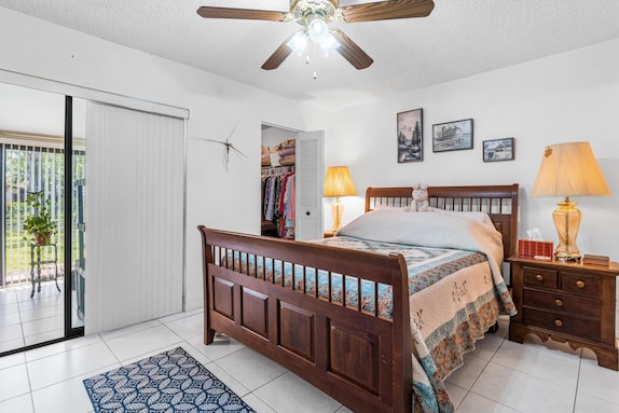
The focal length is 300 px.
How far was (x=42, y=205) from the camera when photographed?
3.43 metres

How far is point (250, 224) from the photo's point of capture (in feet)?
12.2

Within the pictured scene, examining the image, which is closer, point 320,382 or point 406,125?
point 320,382

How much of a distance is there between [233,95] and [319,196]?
165cm

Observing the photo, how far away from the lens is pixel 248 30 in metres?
2.42

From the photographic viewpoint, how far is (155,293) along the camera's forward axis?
2.98 metres

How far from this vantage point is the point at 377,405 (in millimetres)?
1383

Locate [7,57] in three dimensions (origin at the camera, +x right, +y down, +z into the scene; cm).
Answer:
(-216, -106, 217)

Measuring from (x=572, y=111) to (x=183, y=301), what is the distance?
4127 mm

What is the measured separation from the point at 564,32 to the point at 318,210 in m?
2.94

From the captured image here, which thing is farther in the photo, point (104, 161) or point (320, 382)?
point (104, 161)

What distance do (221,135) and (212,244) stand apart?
148cm

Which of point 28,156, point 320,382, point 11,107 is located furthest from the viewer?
point 28,156

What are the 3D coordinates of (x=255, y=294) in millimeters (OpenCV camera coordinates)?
(-364, 589, 2040)

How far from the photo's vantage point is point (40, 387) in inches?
74.8

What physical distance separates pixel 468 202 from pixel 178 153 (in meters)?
3.10

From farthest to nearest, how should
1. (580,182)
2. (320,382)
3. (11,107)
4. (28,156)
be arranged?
(28,156), (11,107), (580,182), (320,382)

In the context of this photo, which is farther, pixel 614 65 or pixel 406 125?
pixel 406 125

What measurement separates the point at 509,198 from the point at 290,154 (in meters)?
2.99

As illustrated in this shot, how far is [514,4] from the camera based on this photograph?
208cm

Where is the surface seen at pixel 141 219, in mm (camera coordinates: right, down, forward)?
(-1581, 120, 2874)

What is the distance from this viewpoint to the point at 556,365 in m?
2.15

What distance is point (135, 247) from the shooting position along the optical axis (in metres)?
2.84
